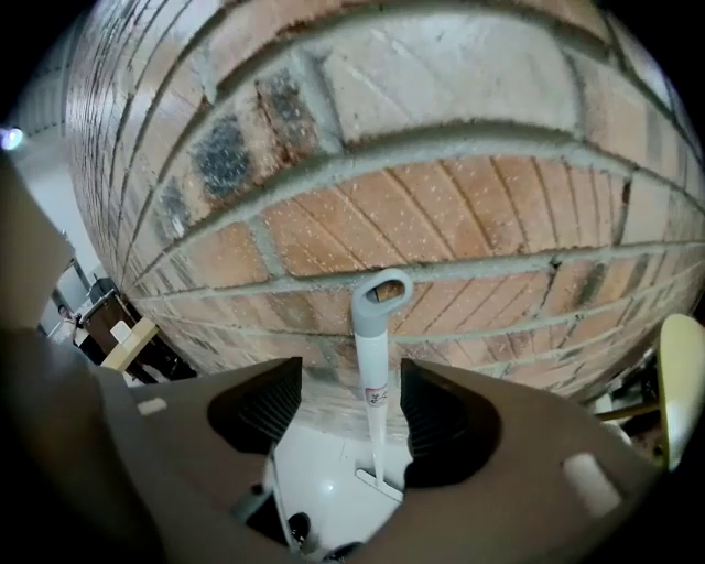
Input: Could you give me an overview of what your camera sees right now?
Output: A wide, rounded view shows a brick wall filling most of the scene, with a long-handled cleaning tool standing upright between two gripper fingers. The tool's head rests on a pale, shiny floor. Some furniture is partly visible at the left, and a yellowish curved object is at the right edge.
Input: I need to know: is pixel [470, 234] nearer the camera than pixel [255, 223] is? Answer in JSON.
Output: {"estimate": true}
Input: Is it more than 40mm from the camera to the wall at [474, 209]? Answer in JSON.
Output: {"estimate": true}
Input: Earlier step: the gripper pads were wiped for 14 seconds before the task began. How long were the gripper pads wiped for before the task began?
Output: 14 seconds
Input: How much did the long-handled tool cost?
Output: I can't tell its price from the photo.
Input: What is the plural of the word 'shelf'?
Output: Shelves
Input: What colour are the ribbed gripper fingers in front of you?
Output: Black
